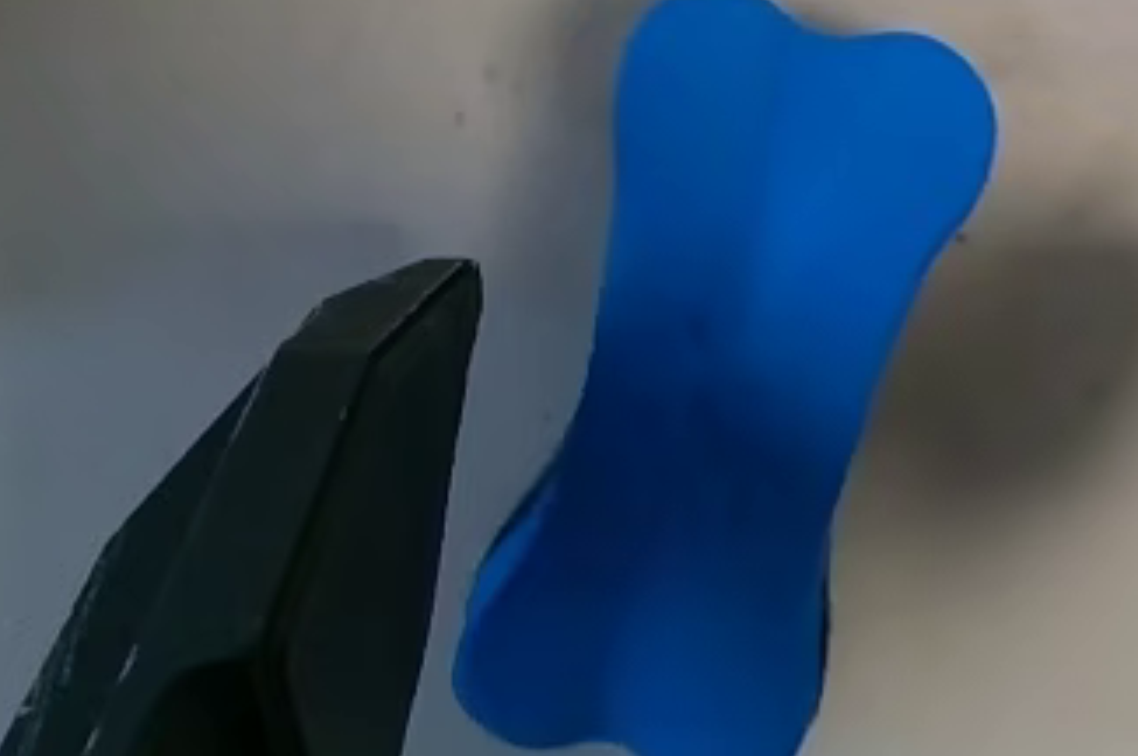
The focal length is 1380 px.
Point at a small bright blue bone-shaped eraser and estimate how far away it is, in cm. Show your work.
Pixel: (723, 379)
Edge pixels: (627, 746), (829, 32)
Apparent size = sqrt((829 - 627)^2 + (746 - 32)^2) = 742 px
Real size ≈ 6.4 cm
Distance from the camera = focal length * real size / apparent size = 1380 * 6.4 / 742 = 11.9 cm
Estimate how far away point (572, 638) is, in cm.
11.8
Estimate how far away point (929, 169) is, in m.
0.117
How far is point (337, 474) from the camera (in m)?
0.084
